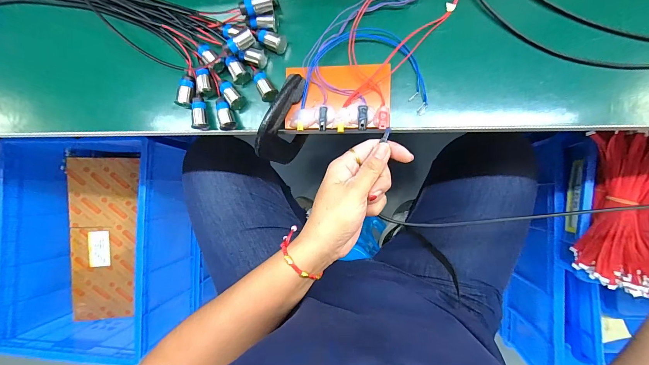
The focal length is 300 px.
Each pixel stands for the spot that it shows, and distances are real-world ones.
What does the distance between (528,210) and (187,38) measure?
0.56 m

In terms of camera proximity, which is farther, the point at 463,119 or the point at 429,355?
the point at 463,119

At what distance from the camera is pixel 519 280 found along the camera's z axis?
718mm

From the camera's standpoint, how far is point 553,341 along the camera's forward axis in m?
0.58

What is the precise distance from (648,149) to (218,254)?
67.7 centimetres

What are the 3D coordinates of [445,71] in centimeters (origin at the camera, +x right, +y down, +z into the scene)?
(13.2, -12.1, 32.8)

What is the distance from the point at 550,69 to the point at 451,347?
11.54 inches

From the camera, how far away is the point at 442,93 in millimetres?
328

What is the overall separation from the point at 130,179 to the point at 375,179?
81.5 cm

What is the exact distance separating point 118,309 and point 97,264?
0.15m

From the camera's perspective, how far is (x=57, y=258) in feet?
2.83

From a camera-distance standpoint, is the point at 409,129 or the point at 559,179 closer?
the point at 409,129

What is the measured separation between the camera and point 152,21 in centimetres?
36.7

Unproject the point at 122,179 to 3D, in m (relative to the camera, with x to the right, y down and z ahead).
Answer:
(-0.570, -0.008, 0.844)

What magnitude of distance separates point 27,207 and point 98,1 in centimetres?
71.0

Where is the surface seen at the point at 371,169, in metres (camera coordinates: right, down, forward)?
(0.048, -0.014, 0.306)

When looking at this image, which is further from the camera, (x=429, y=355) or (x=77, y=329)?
(x=77, y=329)

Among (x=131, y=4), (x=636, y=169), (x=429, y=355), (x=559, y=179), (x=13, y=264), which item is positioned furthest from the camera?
(x=13, y=264)

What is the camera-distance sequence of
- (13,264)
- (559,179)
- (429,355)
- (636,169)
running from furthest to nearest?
(13,264), (559,179), (636,169), (429,355)

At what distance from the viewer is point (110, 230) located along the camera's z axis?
836 millimetres

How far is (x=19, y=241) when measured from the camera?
77.6 centimetres

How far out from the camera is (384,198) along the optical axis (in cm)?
33.2

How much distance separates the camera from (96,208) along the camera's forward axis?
827 mm
